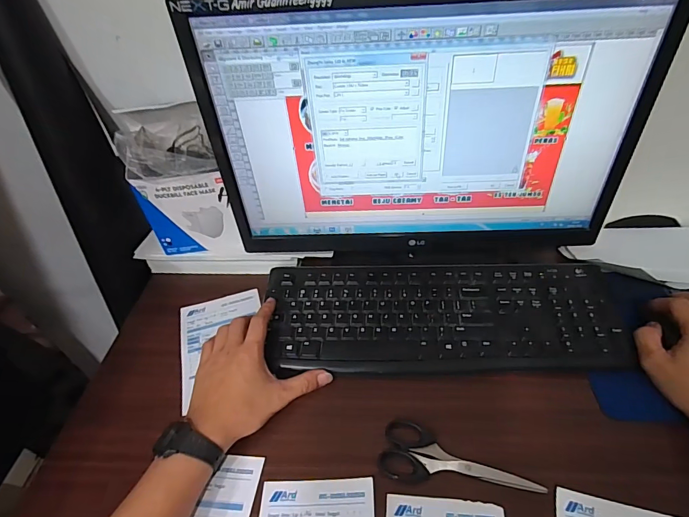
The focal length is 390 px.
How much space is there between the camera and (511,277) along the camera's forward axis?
49.6cm

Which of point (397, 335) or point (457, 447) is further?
point (397, 335)

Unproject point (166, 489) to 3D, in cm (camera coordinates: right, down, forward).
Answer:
(-14.9, 19.6, 32.9)

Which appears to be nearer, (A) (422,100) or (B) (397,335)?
(A) (422,100)

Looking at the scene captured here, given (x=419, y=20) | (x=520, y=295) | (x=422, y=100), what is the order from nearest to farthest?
(x=419, y=20)
(x=422, y=100)
(x=520, y=295)

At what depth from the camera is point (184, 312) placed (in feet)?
1.783

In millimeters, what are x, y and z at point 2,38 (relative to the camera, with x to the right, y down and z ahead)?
(-359, -231, 446)

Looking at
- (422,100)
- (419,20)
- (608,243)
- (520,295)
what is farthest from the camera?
(608,243)

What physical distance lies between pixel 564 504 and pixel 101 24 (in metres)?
0.691

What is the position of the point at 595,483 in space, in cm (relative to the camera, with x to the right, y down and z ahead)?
(24.0, 21.5, 34.7)

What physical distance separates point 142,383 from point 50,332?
1.686 feet

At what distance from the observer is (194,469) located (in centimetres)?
34.7

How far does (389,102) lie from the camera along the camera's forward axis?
0.382 m

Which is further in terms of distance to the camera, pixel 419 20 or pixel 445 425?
pixel 445 425

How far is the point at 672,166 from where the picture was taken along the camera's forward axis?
1.808 feet

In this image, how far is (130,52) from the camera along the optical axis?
1.601 ft

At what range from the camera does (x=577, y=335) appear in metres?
0.432

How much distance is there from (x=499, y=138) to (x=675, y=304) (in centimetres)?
26.8

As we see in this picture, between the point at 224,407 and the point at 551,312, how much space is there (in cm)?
38.5

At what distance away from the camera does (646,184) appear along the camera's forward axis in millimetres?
590

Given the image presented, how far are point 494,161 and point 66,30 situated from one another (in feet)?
1.649

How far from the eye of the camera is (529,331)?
44.3 cm

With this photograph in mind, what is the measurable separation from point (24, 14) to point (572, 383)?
70.7 cm
